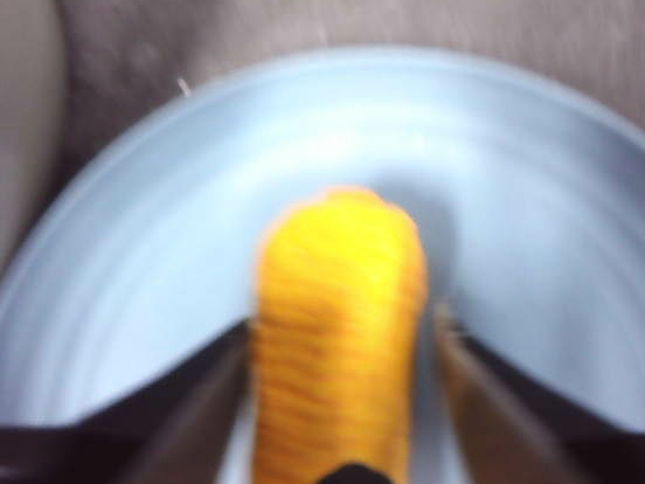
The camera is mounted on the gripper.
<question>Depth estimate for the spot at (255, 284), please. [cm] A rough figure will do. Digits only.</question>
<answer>13</answer>
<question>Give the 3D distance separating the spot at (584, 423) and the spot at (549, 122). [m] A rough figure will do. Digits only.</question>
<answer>0.08</answer>
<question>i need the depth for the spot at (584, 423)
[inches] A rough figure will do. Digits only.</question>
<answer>3</answer>
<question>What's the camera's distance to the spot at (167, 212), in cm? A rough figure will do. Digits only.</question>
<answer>17</answer>
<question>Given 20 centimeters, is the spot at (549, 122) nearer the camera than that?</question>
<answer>yes</answer>
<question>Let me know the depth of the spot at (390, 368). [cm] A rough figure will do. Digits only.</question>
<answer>12</answer>
